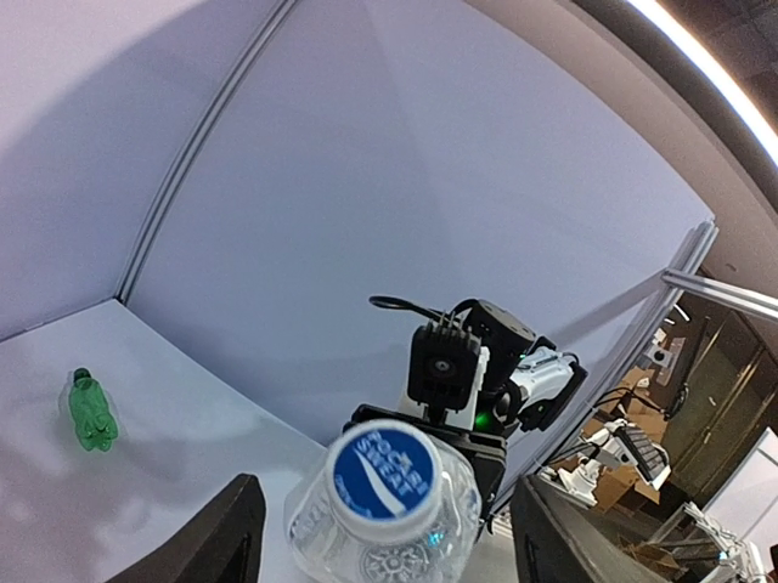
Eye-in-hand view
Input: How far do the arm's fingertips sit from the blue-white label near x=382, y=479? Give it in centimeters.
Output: 0.6 cm
